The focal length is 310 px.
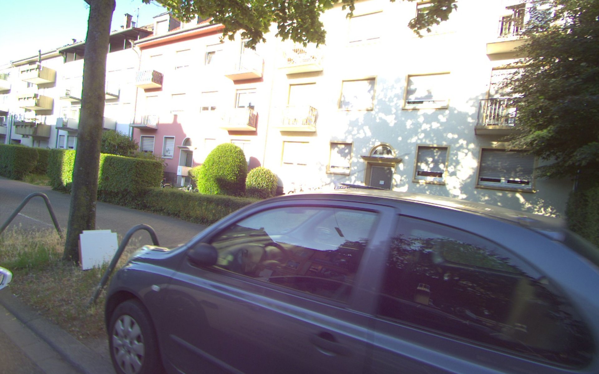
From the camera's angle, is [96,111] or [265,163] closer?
[96,111]

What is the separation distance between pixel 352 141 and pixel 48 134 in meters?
33.6

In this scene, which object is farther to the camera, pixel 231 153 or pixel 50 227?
pixel 231 153

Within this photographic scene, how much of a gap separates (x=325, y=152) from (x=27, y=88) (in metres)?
40.1

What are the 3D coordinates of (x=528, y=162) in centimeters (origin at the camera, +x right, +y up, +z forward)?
(824, 114, 1118)

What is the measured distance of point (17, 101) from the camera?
36960 mm

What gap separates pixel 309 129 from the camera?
1505cm

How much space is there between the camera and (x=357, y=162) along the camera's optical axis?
47.2 ft

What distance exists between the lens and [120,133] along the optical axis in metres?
25.2

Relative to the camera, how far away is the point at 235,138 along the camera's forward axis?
1849 cm

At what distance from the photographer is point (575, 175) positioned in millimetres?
8604

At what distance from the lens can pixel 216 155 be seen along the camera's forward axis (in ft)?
51.6

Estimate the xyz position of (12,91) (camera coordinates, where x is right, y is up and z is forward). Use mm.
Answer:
(-35278, 12213, 37713)

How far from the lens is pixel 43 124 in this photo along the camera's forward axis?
3127cm

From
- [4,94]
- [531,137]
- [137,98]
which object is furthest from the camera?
[4,94]

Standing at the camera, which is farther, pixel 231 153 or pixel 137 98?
pixel 137 98

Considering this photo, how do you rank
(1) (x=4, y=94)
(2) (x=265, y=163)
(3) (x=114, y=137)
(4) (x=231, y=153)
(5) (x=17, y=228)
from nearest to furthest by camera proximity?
1. (5) (x=17, y=228)
2. (4) (x=231, y=153)
3. (2) (x=265, y=163)
4. (3) (x=114, y=137)
5. (1) (x=4, y=94)

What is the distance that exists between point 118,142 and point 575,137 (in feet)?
76.6

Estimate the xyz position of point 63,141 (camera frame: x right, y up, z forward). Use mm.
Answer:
(-23695, 5221, 30758)

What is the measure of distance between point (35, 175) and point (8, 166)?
117cm

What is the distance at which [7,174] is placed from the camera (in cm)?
1678

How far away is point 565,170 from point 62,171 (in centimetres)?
1762

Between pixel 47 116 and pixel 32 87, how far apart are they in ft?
21.6
